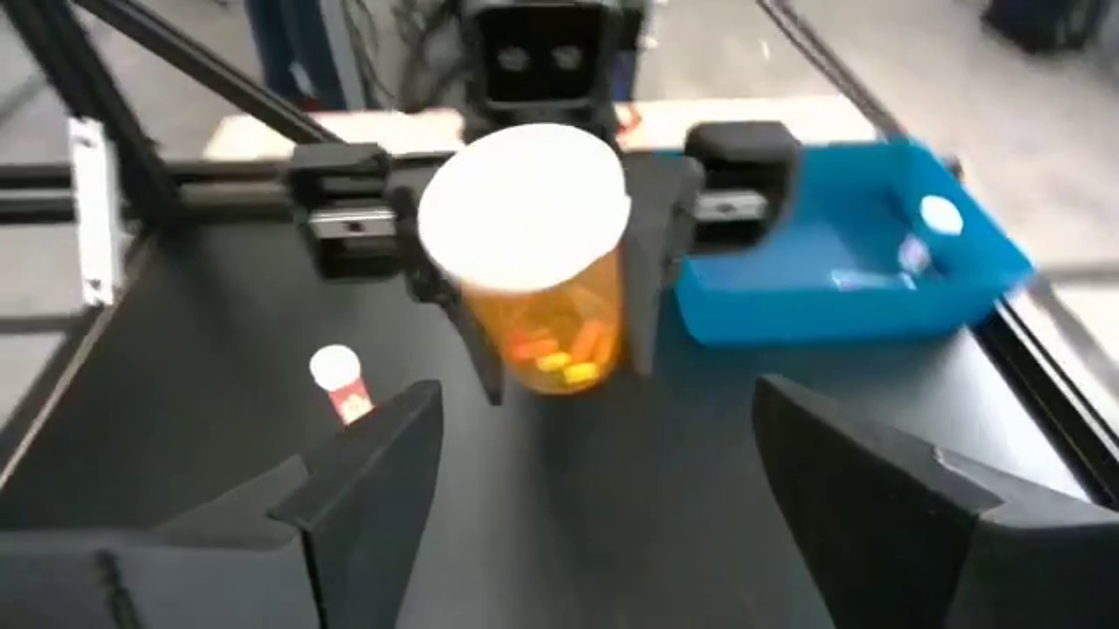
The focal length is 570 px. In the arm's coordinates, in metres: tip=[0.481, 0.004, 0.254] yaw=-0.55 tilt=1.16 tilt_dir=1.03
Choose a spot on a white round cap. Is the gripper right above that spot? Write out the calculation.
White round cap: at (521, 219)
Spot straight below the gripper: below the image
Offset right in the image ≈ -0.017 m
Offset up in the image ≈ 0.038 m
Image right, in the arm's axes = (cos(yaw), sin(yaw)) = (cos(-0.55), sin(-0.55)) = (0.853, -0.523)
Image up, in the arm's axes = (-sin(yaw), cos(yaw)) = (0.523, 0.853)
Move = offset right × image right + offset up × image up = -0.017 × (0.853, -0.523) + 0.038 × (0.523, 0.853) = (0.005, 0.041) m
Target = tip + move = (0.481, 0.004) + (0.005, 0.041) = (0.486, 0.045) m
Length of the move = √(0.005² + 0.041²) = 0.041 m
Lined up (within 0.02 m)? 0.041 ≥ 0.02, so no
